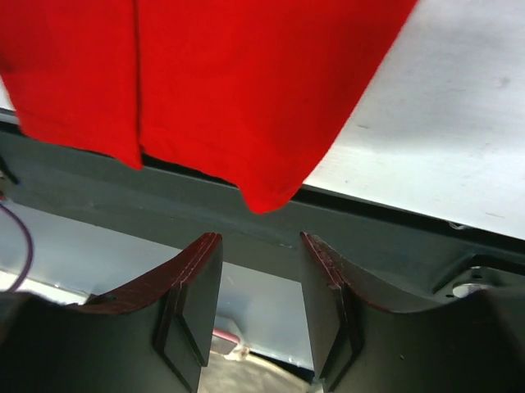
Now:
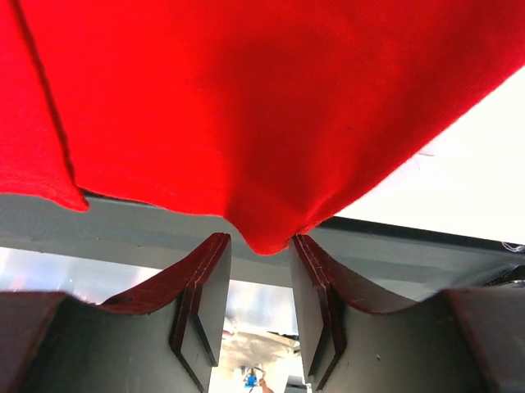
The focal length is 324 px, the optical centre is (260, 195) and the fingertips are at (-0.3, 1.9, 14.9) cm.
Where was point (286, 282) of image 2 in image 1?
[295, 279]
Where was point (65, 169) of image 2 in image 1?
[134, 127]
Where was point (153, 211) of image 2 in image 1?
[189, 183]
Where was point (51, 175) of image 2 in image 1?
[123, 132]
